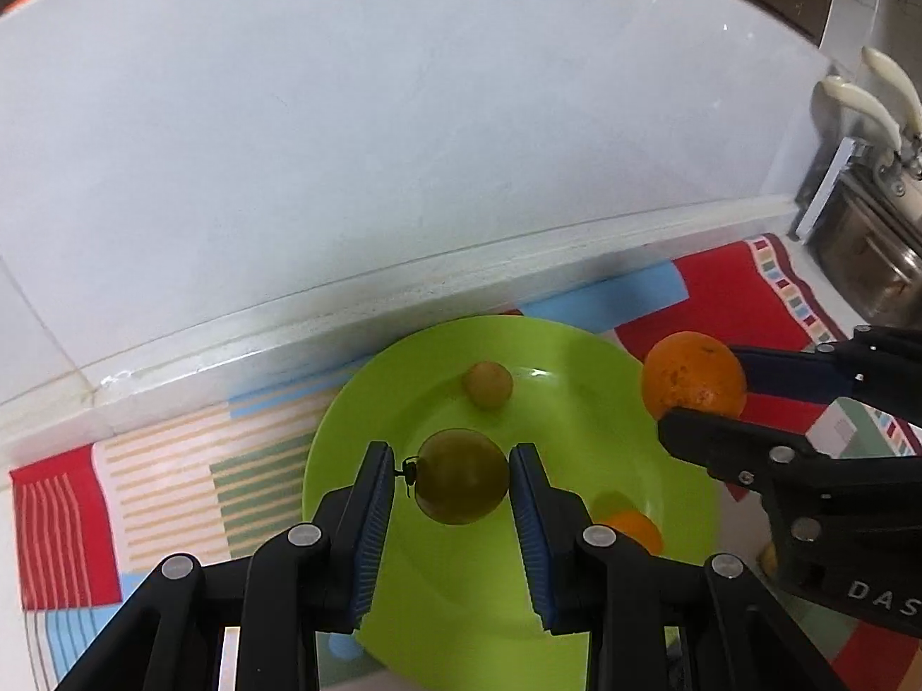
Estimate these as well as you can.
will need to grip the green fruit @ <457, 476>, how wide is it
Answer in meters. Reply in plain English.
The width across the green fruit @ <457, 476> works out to 0.026 metres.

